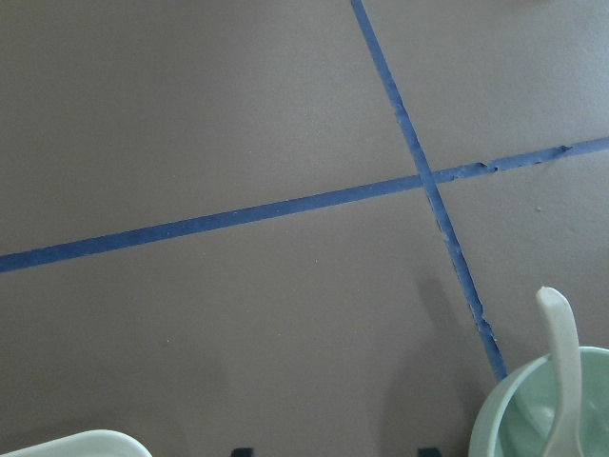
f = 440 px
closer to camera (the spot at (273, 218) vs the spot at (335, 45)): spot at (273, 218)
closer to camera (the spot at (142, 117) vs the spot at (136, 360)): spot at (136, 360)
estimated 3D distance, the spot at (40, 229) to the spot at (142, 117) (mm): 96
